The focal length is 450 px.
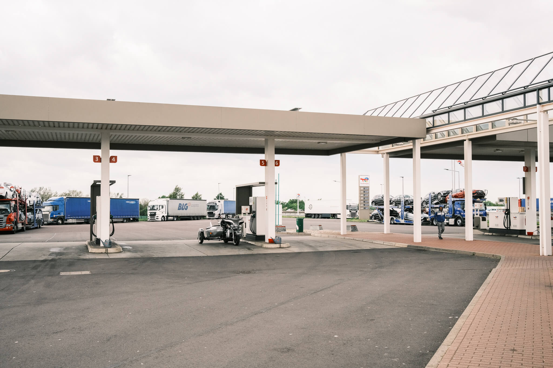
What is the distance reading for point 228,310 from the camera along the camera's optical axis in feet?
25.4

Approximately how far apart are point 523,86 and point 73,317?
56.7 feet

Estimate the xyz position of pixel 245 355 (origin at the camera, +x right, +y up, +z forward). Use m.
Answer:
(-0.37, -2.08, 5.43)

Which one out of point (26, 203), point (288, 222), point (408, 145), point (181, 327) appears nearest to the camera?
point (181, 327)

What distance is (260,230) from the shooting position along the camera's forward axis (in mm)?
19781

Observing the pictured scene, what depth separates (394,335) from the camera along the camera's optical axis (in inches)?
249

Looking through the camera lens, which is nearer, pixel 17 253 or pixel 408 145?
pixel 17 253

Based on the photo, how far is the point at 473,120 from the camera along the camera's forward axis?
19109 mm

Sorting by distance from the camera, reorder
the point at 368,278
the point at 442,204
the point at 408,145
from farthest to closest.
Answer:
the point at 442,204
the point at 408,145
the point at 368,278

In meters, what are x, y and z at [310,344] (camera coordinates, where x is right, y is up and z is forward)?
(0.45, -2.12, 5.89)

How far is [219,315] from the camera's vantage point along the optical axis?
741 cm

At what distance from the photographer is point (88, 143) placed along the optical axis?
20.6 metres

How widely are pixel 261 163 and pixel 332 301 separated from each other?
11.1m

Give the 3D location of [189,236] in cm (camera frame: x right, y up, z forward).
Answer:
(-529, -320, 2733)

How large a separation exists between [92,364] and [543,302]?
7412 mm

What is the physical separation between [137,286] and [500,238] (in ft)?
66.5

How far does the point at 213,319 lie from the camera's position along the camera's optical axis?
7164 mm

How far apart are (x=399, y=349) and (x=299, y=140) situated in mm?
14541

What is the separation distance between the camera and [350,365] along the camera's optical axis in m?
5.13

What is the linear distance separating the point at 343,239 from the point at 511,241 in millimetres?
8128

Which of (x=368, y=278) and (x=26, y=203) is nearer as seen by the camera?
(x=368, y=278)

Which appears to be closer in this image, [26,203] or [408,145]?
[408,145]

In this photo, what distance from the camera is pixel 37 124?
15.4 metres
